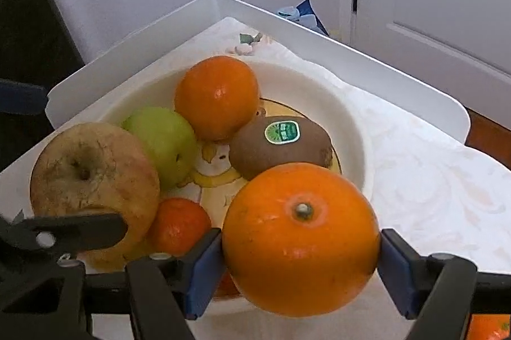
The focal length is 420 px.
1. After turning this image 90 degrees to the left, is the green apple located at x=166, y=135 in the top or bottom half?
bottom
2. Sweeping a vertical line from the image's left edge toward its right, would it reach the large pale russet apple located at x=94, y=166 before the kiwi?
yes
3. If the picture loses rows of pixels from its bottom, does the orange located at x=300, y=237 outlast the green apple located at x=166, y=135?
no
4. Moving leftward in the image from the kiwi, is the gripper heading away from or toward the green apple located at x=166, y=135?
toward
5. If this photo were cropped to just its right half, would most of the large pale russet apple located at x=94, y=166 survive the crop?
no
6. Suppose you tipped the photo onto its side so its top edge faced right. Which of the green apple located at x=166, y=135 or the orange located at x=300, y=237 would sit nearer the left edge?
the orange
